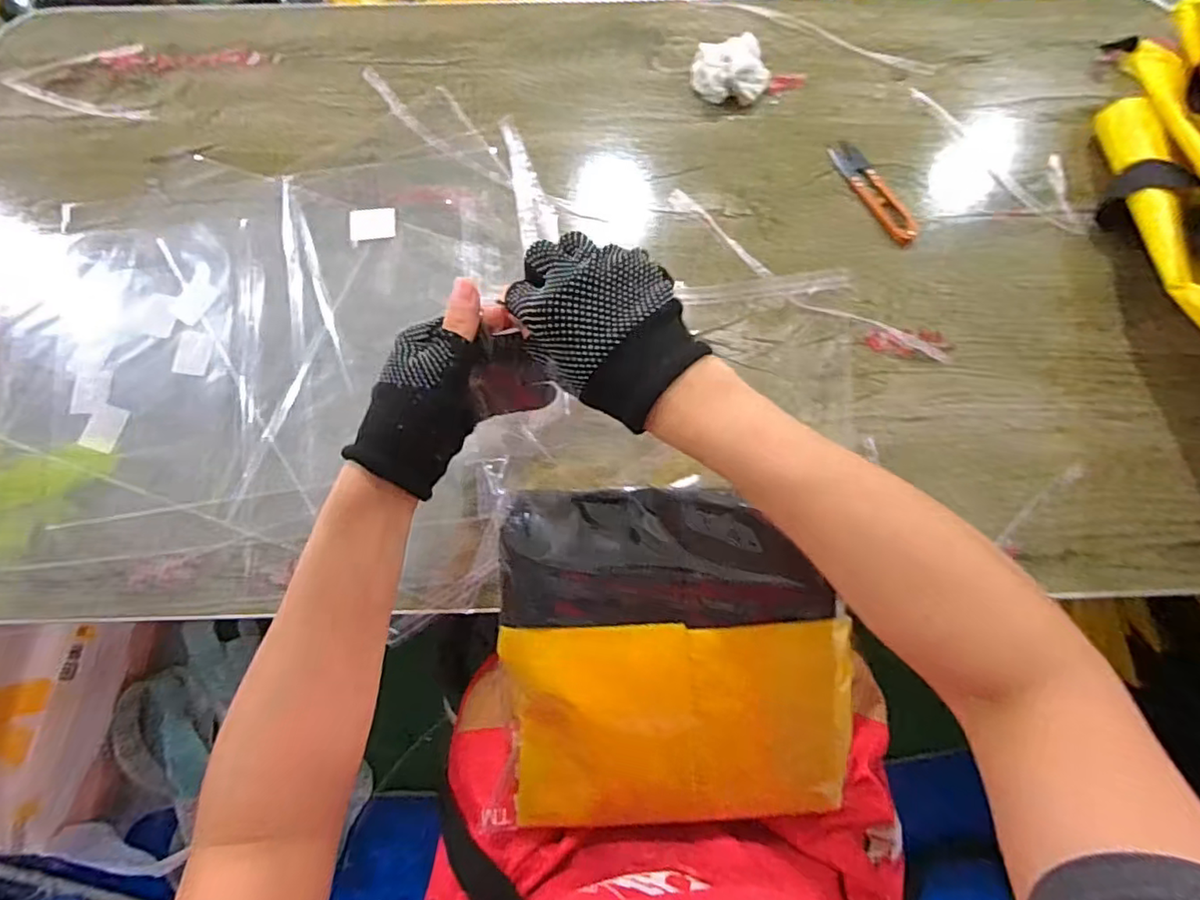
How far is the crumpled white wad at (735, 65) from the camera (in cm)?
56.9
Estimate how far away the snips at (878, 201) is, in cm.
54.5
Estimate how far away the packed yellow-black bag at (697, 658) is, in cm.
39.5
